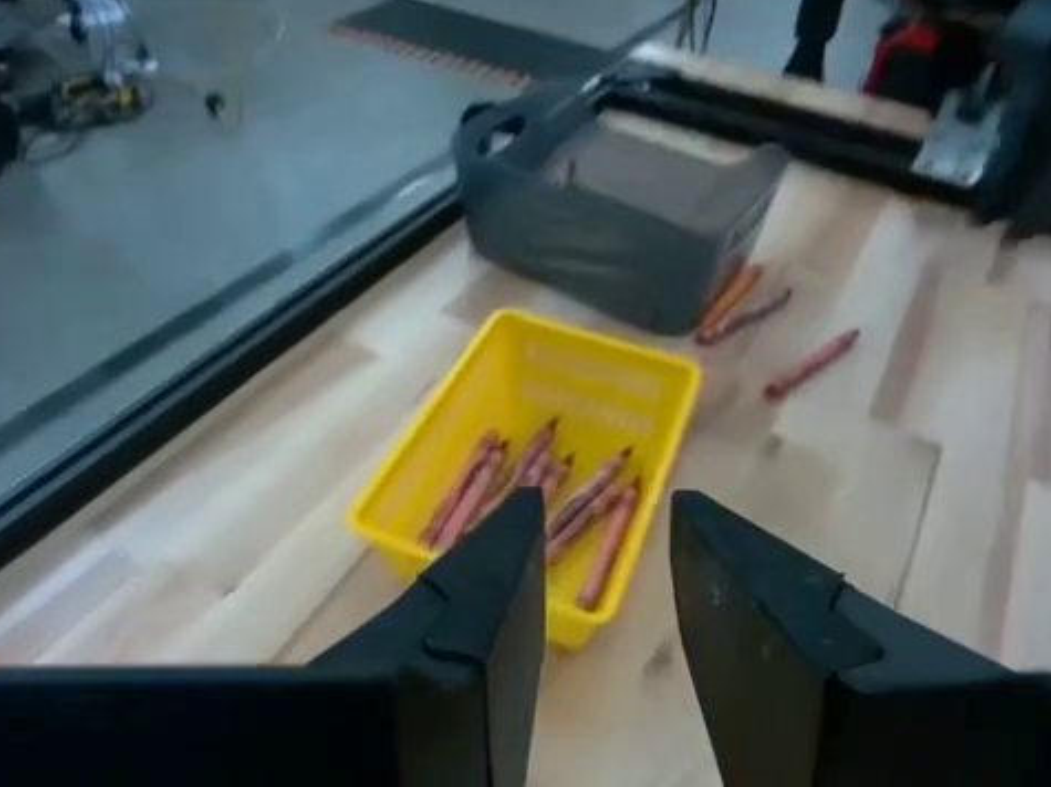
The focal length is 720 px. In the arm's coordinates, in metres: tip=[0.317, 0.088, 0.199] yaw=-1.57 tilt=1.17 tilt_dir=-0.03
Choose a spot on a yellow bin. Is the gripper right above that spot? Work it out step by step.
Yellow bin: pixel (536, 370)
Going straight down, the gripper lands: below the image
Error right in the image: about -0.007 m
Error up in the image: about 0.226 m
Image right, in the arm's axes = (cos(yaw), sin(yaw)) = (cos(-1.57), sin(-1.57)) = (0.001, -1.000)
Image up, in the arm's axes = (-sin(yaw), cos(yaw)) = (1.000, 0.001)
Move = error right * image right + error up * image up = -0.007 * (0.001, -1.000) + 0.226 * (1.000, 0.001) = (0.226, 0.007) m
Goal = tip + move = (0.317, 0.088) + (0.226, 0.007) = (0.543, 0.095) m
Length of the move = sqrt(0.226^2 + 0.007^2) = 0.226 m
Lined up (within 0.02 m)? 0.226 >= 0.02, so no
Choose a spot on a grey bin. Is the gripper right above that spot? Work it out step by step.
Grey bin: pixel (607, 213)
Going straight down, the gripper lands: below the image
Error right in the image: about 0.032 m
Error up in the image: about 0.310 m
Image right, in the arm's axes = (cos(yaw), sin(yaw)) = (cos(-1.57), sin(-1.57)) = (0.001, -1.000)
Image up, in the arm's axes = (-sin(yaw), cos(yaw)) = (1.000, 0.001)
Move = error right * image right + error up * image up = 0.032 * (0.001, -1.000) + 0.310 * (1.000, 0.001) = (0.310, -0.032) m
Goal = tip + move = (0.317, 0.088) + (0.310, -0.032) = (0.627, 0.056) m
Length of the move = sqrt(0.310^2 + (-0.032)^2) = 0.312 m
Lined up (within 0.02 m)? 0.312 >= 0.02, so no
